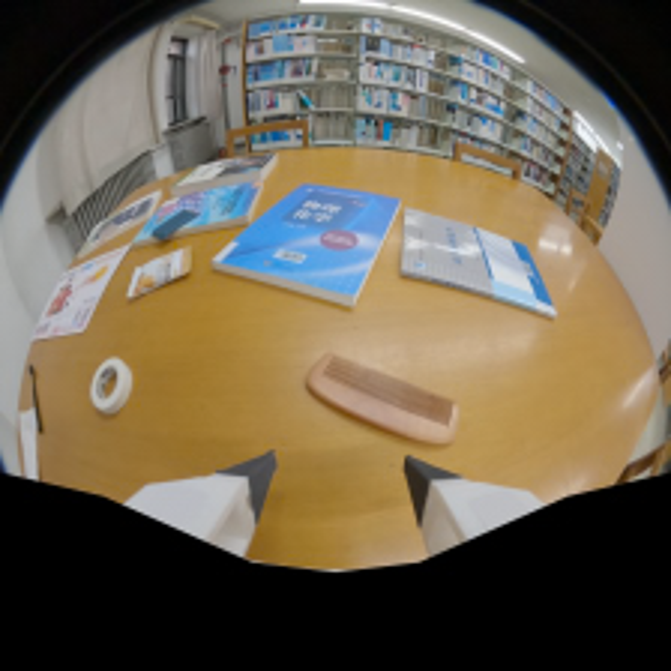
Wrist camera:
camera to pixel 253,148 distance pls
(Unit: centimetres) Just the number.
180
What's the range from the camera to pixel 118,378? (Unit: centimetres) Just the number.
21
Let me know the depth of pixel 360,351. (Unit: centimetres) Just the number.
26
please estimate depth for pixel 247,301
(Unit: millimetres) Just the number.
300
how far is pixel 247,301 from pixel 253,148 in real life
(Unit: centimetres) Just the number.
232
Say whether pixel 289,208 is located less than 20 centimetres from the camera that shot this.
No
